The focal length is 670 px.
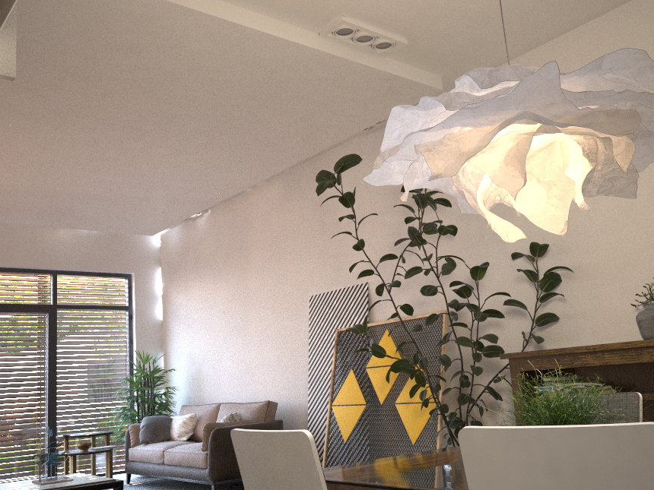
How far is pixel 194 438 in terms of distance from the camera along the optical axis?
27.1ft

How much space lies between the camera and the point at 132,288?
10156 mm

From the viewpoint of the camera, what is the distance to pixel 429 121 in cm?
225

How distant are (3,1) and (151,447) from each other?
7.43 metres

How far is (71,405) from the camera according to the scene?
30.6ft

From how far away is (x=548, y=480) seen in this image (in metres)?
1.37

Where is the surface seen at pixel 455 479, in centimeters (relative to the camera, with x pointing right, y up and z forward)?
(40, -73, 207)

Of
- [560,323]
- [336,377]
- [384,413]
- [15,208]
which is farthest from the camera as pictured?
[15,208]

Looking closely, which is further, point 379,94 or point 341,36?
point 379,94

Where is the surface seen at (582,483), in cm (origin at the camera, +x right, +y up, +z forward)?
(51, -48, 133)

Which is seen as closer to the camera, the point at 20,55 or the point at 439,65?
the point at 20,55

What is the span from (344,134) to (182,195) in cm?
253

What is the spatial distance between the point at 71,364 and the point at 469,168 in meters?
8.38

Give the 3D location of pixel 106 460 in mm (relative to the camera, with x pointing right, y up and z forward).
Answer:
(-2873, -2808, 8652)

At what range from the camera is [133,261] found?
1018cm

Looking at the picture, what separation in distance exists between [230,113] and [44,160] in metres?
2.14

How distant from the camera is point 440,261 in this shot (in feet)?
19.7

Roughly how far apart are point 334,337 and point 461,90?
5.04 meters

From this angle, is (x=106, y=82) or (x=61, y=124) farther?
(x=61, y=124)

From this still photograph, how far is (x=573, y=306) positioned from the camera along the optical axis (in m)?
4.96

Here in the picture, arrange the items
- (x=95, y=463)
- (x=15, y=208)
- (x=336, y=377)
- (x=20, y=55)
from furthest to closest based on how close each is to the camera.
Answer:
(x=95, y=463) → (x=15, y=208) → (x=336, y=377) → (x=20, y=55)

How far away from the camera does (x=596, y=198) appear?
489cm

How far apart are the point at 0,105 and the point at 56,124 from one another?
0.52 meters
